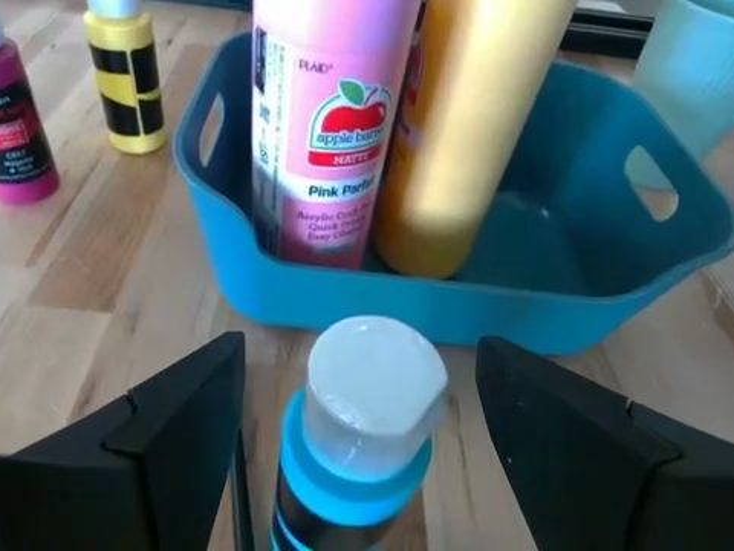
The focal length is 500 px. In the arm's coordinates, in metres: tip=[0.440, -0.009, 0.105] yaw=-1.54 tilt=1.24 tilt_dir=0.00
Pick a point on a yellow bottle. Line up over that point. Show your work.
Yellow bottle: pixel (462, 130)
Spot straight below the gripper: (365, 365)
Offset right in the image ≈ 0.042 m
Offset up in the image ≈ 0.108 m
Image right, in the arm's axes = (cos(yaw), sin(yaw)) = (cos(-1.54), sin(-1.54)) = (0.031, -1.000)
Image up, in the arm's axes = (-sin(yaw), cos(yaw)) = (1.000, 0.031)
Move = offset right × image right + offset up × image up = 0.042 × (0.031, -1.000) + 0.108 × (1.000, 0.031) = (0.109, -0.039) m
Target = tip + move = (0.440, -0.009) + (0.109, -0.039) = (0.549, -0.048) m
Length of the move = √(0.109² + (-0.039)²) = 0.116 m
Lined up before the move (within 0.02 m)? 0.116 ≥ 0.02, so no
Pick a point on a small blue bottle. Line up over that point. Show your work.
Small blue bottle: pixel (354, 414)
Spot straight below the gripper: (365, 365)
Offset right in the image ≈ -0.006 m
Offset up in the image ≈ -0.022 m
Image right, in the arm's axes = (cos(yaw), sin(yaw)) = (cos(-1.54), sin(-1.54)) = (0.031, -1.000)
Image up, in the arm's axes = (-sin(yaw), cos(yaw)) = (1.000, 0.031)
Move = offset right × image right + offset up × image up = -0.006 × (0.031, -1.000) + (-0.022) × (1.000, 0.031) = (-0.022, 0.005) m
Target = tip + move = (0.440, -0.009) + (-0.022, 0.005) = (0.418, -0.004) m
Length of the move = √((-0.022)² + 0.005²) = 0.023 m
Lined up before the move (within 0.02 m)? 0.023 ≥ 0.02, so no
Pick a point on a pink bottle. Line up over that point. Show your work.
Pink bottle: pixel (324, 130)
Spot straight below the gripper: (365, 365)
Offset right in the image ≈ -0.012 m
Offset up in the image ≈ 0.073 m
Image right, in the arm's axes = (cos(yaw), sin(yaw)) = (cos(-1.54), sin(-1.54)) = (0.031, -1.000)
Image up, in the arm's axes = (-sin(yaw), cos(yaw)) = (1.000, 0.031)
Move = offset right × image right + offset up × image up = -0.012 × (0.031, -1.000) + 0.073 × (1.000, 0.031) = (0.073, 0.014) m
Target = tip + move = (0.440, -0.009) + (0.073, 0.014) = (0.513, 0.005) m
Length of the move = √(0.073² + 0.014²) = 0.074 m
Lined up before the move (within 0.02 m)? 0.074 ≥ 0.02, so no
